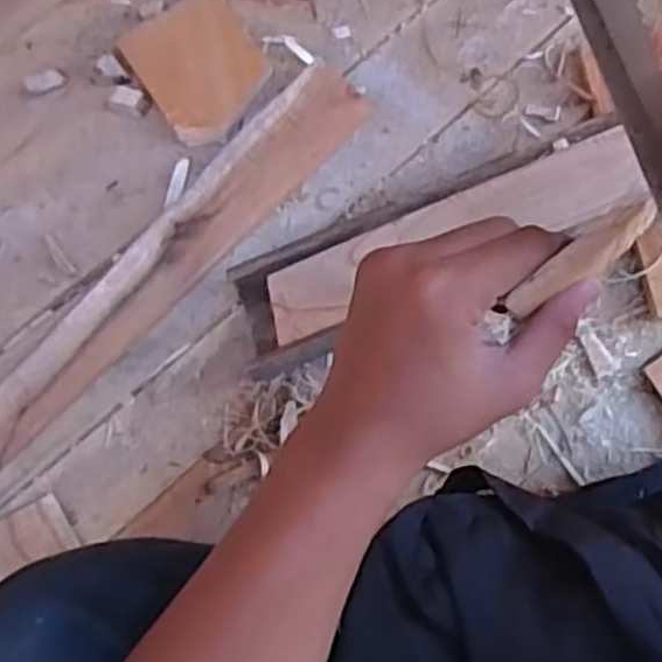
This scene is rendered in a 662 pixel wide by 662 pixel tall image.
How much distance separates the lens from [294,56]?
70.0 cm

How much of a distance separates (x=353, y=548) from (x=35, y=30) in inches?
22.87

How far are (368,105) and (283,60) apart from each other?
0.082 m

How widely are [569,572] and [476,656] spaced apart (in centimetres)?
6.0

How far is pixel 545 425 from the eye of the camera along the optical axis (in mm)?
600

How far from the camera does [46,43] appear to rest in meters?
0.738

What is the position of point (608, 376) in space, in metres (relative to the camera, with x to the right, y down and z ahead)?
(0.211, 0.034, 0.601)

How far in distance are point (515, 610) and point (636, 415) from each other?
0.251 m

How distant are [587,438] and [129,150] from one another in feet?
1.406

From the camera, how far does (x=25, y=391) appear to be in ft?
2.076

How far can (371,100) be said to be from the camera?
0.682 metres

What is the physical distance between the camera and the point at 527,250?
30.7 centimetres

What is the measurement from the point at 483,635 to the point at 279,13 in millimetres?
531

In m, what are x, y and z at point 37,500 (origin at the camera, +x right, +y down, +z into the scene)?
(-0.204, 0.122, 0.633)

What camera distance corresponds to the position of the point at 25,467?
2.121ft

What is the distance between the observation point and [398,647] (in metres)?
0.387

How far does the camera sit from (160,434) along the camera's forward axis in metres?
0.646

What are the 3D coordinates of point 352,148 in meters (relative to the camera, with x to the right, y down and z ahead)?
(0.021, -0.147, 0.676)
